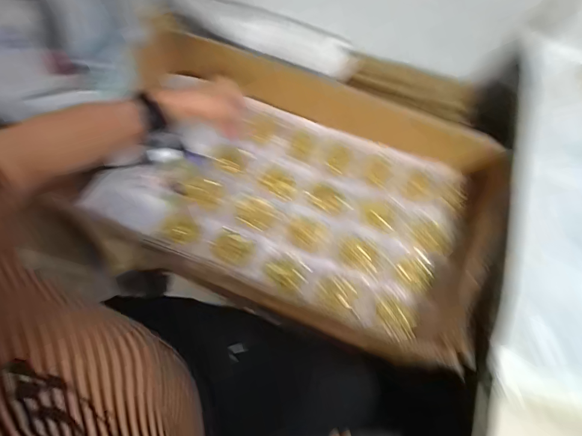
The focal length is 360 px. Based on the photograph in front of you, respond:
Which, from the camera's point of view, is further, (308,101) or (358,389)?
(308,101)

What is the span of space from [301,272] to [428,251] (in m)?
0.19

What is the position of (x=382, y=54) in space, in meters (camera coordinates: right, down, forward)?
(0.157, -0.283, 0.615)

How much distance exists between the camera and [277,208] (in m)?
0.55

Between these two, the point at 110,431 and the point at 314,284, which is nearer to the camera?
the point at 110,431

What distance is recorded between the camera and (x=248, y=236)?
529 mm

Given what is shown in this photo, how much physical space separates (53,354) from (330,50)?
601 millimetres

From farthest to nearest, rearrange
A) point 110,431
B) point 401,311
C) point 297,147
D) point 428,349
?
point 297,147, point 401,311, point 428,349, point 110,431

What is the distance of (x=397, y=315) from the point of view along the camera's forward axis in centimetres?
47.1

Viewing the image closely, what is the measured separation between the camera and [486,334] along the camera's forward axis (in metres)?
0.41

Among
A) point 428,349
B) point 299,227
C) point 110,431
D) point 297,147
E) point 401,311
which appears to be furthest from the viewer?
point 297,147

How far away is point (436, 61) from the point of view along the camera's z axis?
59.3cm

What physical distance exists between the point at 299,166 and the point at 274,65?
17.3 centimetres

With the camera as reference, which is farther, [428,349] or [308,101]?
[308,101]

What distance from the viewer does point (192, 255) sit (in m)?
0.51

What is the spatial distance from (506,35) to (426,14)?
12.1cm

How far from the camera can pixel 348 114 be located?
611 millimetres

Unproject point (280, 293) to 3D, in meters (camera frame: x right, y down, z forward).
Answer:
(-0.015, 0.107, 0.504)

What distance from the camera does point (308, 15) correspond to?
60.8 centimetres

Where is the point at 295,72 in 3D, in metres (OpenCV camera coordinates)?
(0.007, -0.241, 0.592)

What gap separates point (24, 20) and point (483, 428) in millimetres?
897

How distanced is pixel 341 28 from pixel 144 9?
1.116 feet

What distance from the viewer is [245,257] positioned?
51.7 centimetres
